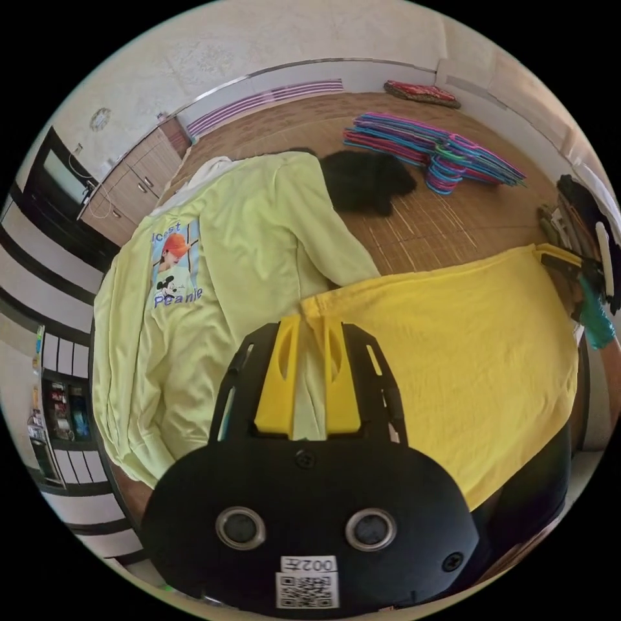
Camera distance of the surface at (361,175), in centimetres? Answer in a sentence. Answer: From the viewpoint of this photo, the surface at (361,175) is 25.7 centimetres away.
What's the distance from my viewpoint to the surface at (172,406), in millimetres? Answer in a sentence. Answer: The camera sees the surface at (172,406) at a depth of 187 millimetres.
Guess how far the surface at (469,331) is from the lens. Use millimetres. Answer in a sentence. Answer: From the viewpoint of this photo, the surface at (469,331) is 196 millimetres away.
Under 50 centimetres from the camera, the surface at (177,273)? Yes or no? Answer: yes
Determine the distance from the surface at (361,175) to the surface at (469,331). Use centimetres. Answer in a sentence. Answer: The distance of the surface at (361,175) from the surface at (469,331) is about 30.2 centimetres.
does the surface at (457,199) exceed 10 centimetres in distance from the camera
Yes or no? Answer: yes
